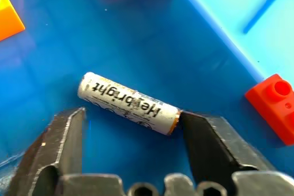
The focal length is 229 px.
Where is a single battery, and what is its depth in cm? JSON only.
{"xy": [129, 107], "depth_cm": 10.4}
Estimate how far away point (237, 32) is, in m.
0.13
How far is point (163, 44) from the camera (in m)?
0.13
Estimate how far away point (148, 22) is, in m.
0.13
